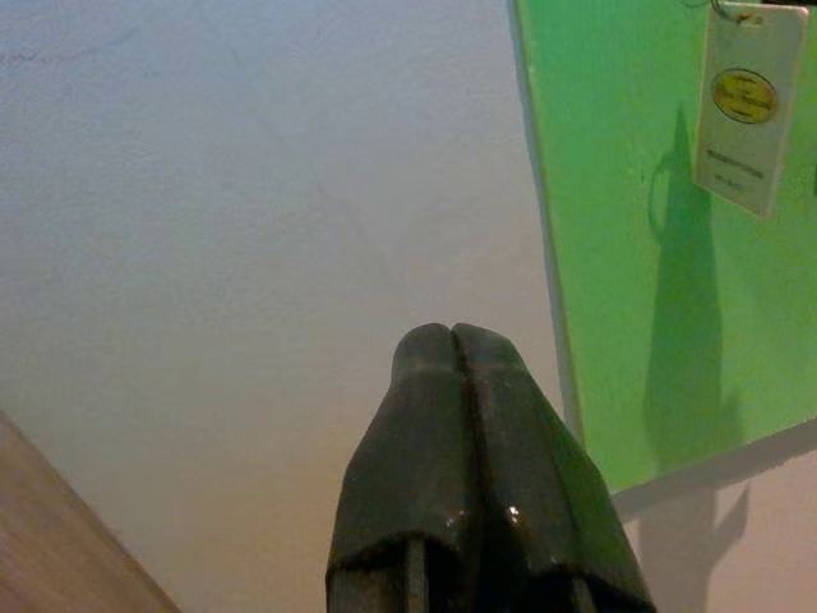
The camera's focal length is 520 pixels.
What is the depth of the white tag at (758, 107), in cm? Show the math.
Physical size ~ 4.1 cm
Endpoints: (701, 98), (790, 112)
Apparent size = sqrt((790 - 701)**2 + (112 - 98)**2) = 90 px
Depth = focal length * physical size / apparent size = 520 * 4.1 / 90 = 23.7 cm
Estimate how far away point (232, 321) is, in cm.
26.4
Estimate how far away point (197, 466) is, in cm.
29.7
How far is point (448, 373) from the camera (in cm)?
7.5
